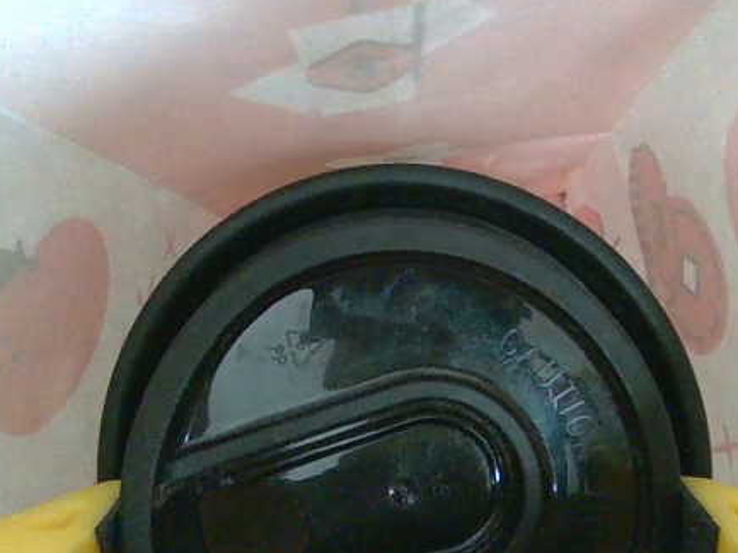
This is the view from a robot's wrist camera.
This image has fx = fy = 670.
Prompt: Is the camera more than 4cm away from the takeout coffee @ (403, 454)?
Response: Yes

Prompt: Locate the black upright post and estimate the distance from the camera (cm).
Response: This photo doesn't show any black upright post.

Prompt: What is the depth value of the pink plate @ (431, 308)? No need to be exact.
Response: I don't see any pink plate in this image.

